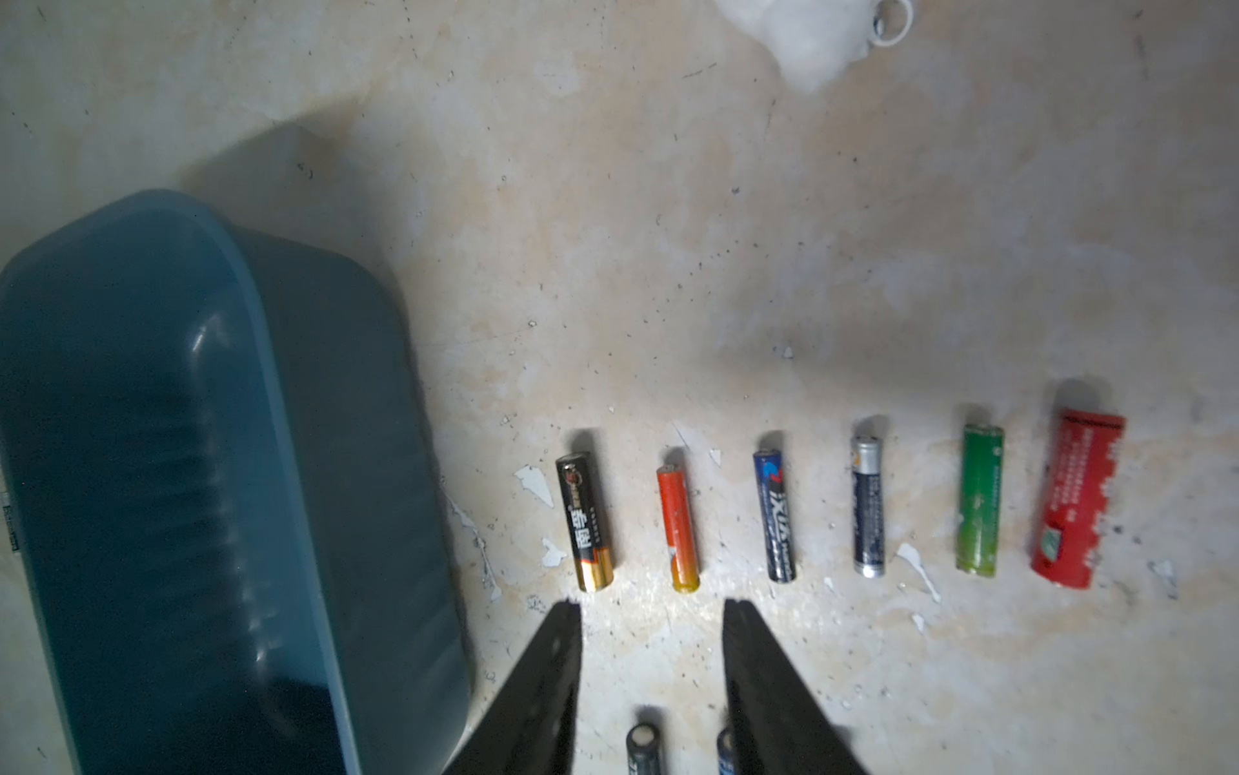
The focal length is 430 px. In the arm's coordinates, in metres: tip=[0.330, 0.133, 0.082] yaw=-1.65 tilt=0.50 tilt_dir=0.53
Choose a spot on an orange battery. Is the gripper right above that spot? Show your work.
Orange battery: pixel (677, 526)
Spot straight below the gripper: (703, 513)
Gap right in the picture ~ -0.008 m
Gap up in the picture ~ -0.003 m
Picture right, in the arm's axes = (cos(yaw), sin(yaw)) = (cos(-1.65), sin(-1.65)) = (-0.079, -0.997)
Picture up, in the arm's axes = (-sin(yaw), cos(yaw)) = (0.997, -0.079)
Move = gap right * picture right + gap up * picture up = -0.008 * (-0.079, -0.997) + (-0.003) * (0.997, -0.079) = (-0.002, 0.008) m
Target = tip + move = (0.330, 0.133) + (-0.002, 0.008) = (0.328, 0.141) m
Distance to move = sqrt((-0.002)**2 + 0.008**2) = 0.008 m
Lined up (within 0.02 m)? 0.008 < 0.02, so yes
